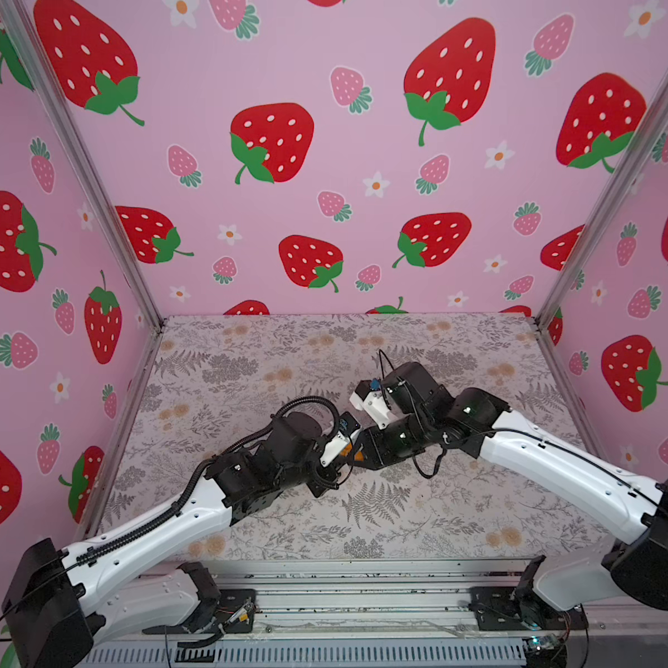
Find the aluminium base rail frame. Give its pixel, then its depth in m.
(414, 615), 0.755 m
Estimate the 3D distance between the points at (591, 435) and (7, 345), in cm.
129.7
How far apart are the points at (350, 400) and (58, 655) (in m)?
0.494
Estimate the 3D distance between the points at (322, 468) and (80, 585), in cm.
35.7
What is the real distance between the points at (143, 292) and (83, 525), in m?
0.616
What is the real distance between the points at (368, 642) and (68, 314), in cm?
87.8
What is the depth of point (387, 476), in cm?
92.8
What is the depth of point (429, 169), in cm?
93.0
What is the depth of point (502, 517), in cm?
86.5
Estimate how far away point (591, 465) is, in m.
0.462
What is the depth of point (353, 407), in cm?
71.1
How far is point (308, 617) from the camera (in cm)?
75.2
